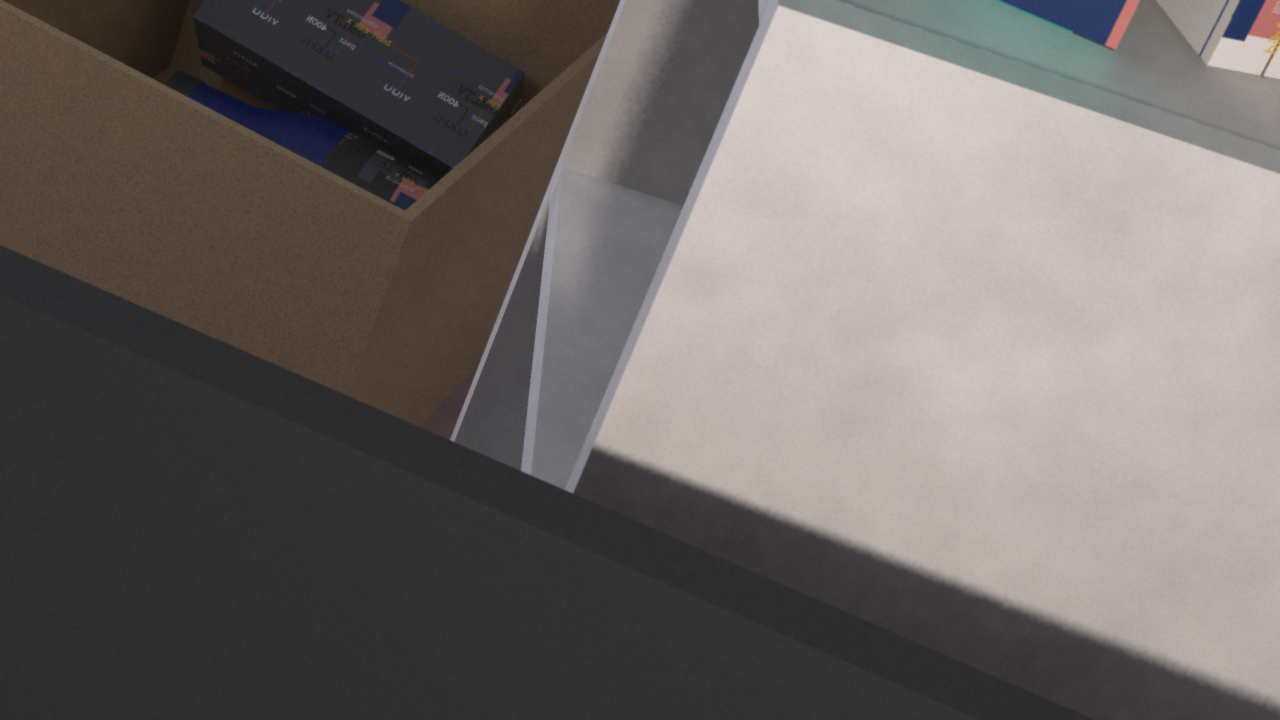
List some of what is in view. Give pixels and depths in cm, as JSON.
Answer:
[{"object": "box", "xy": [365, 71], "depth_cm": 177.0}]

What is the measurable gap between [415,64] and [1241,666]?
1037mm

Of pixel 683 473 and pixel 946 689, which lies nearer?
pixel 946 689

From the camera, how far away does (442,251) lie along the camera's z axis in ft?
4.917

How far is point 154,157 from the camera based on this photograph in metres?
1.441

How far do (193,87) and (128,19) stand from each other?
0.186 feet

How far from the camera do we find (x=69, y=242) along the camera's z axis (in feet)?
4.859

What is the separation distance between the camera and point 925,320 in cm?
76.0

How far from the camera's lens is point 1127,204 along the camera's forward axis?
740mm

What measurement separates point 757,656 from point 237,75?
117.0 cm

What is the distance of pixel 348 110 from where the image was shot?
5.794 feet

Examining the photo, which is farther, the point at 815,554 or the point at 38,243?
the point at 38,243

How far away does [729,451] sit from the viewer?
30.88 inches

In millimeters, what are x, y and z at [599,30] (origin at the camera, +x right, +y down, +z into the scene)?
(-25, -201, 1770)

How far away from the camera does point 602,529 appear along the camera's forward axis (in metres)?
0.717

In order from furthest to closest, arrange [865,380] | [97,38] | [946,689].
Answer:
[97,38]
[865,380]
[946,689]

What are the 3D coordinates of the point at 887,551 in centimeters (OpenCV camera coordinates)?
(6.8, 5.3, 80.1)

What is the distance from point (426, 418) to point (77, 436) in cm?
94.4
